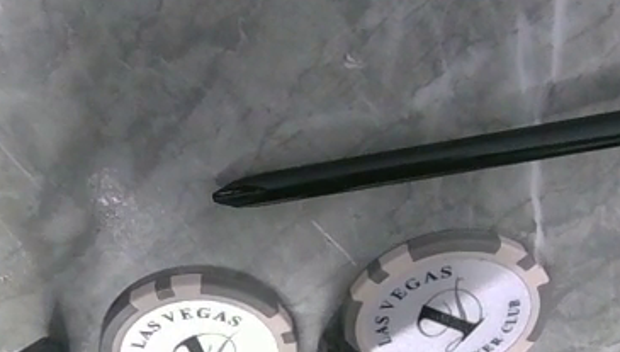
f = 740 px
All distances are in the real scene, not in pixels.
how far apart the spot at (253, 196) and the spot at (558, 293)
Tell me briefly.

65 millimeters or so.

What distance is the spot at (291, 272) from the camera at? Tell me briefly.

Looks like 138 millimeters.

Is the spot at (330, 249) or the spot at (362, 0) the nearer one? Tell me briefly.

Going with the spot at (362, 0).

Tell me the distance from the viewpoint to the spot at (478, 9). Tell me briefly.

Depth: 114 millimeters.

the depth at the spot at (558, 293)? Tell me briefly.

Depth: 148 millimeters.

